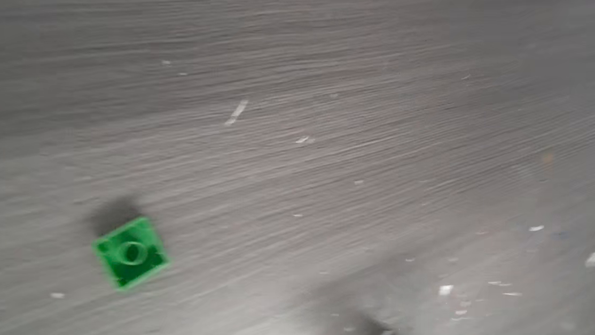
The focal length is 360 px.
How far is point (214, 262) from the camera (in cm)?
25.7
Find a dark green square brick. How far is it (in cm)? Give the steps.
Position in the image: (130, 250)
Edges: (118, 228), (146, 277)
Span in the image = sqrt((146 - 118)^2 + (277 - 228)^2) = 56 px
True span: about 3.3 cm
Depth = focal length * true span / span in the image = 360 * 3.3 / 56 = 21.2 cm
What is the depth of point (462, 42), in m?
0.357
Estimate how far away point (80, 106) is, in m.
0.230
